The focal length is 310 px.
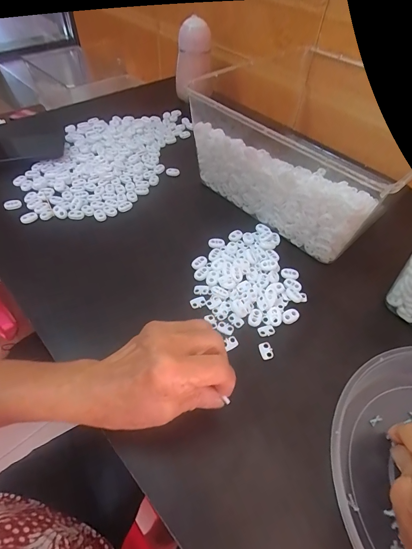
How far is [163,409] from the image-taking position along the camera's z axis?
220 mm

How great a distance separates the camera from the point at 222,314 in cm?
36.0

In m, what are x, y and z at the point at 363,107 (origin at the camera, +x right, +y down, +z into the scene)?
(0.300, -0.317, 0.586)

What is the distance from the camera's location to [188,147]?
576mm

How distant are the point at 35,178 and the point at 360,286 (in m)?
0.519

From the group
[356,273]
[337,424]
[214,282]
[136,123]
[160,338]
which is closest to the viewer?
[160,338]

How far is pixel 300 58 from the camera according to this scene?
55.4cm

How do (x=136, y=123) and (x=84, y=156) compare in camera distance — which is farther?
(x=136, y=123)

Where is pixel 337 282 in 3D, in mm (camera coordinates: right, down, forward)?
(180, 11, 422)

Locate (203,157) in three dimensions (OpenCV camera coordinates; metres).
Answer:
(-0.004, -0.179, 0.475)

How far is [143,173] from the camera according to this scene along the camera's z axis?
514 millimetres

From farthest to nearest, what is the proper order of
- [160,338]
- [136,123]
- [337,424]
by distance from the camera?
[136,123], [337,424], [160,338]

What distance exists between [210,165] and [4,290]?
85.7 cm

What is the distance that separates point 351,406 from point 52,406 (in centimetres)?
26.6

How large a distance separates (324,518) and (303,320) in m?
0.185

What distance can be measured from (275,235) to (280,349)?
17.1 centimetres

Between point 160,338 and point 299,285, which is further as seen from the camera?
point 299,285

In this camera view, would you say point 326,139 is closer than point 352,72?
No

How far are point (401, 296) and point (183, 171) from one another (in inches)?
14.92

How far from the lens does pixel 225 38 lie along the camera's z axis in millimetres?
662

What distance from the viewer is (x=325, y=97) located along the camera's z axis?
0.575 m

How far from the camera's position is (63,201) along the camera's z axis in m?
0.467

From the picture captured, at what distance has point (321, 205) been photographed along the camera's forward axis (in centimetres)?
35.6
